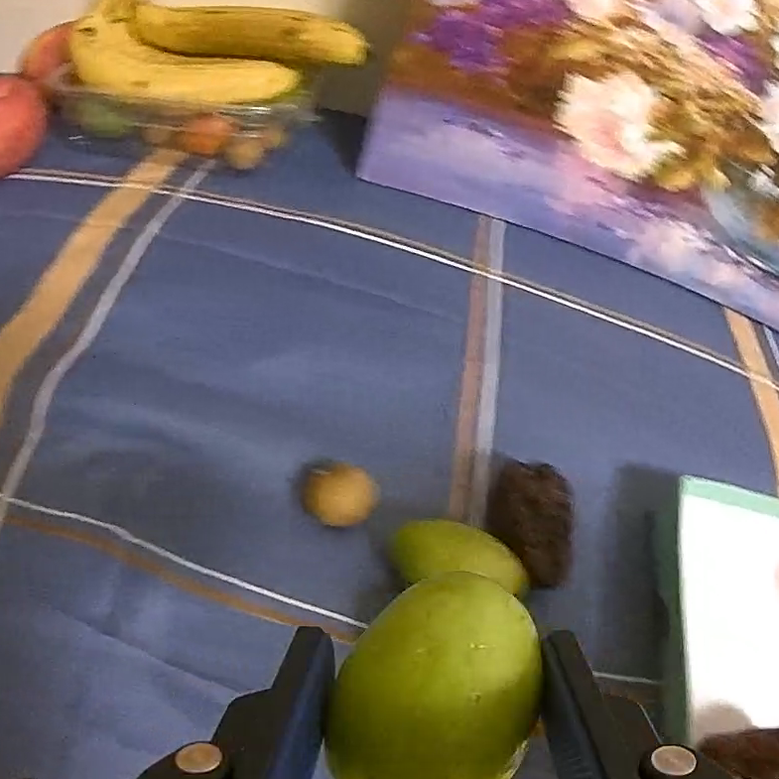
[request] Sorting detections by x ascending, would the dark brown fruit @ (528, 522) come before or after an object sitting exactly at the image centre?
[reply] After.
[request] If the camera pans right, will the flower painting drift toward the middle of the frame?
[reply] Yes.
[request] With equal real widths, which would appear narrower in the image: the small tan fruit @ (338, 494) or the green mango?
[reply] The small tan fruit.
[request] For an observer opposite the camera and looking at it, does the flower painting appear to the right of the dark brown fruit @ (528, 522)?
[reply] No.
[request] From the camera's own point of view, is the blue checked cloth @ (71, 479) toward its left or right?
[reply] Left.
